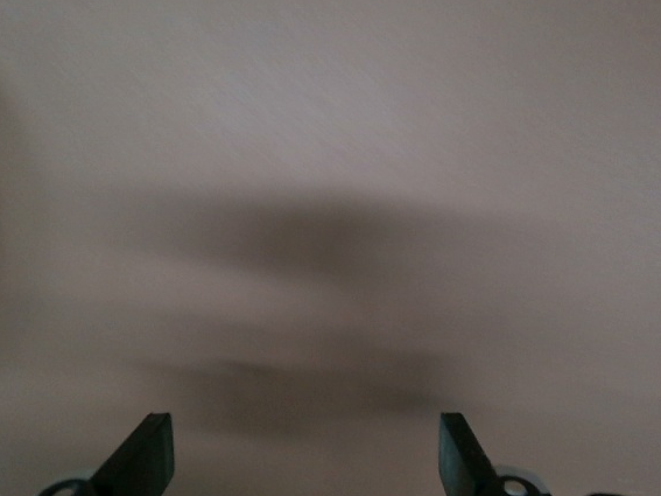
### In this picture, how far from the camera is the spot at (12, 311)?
It's about 20.6 cm away.

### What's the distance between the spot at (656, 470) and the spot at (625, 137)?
I get 17.3 cm.

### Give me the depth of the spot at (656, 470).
Looks like 23.0 cm.

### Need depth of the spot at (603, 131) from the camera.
19.9 cm from the camera.

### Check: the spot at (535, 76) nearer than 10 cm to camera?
no

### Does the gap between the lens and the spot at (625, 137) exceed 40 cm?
no

